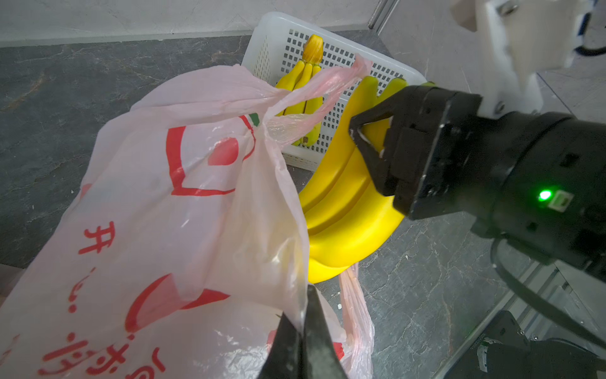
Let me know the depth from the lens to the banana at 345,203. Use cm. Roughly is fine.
It's 18 centimetres away.
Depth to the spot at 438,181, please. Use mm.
It's 117 millimetres away.
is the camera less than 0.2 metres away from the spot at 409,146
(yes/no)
yes
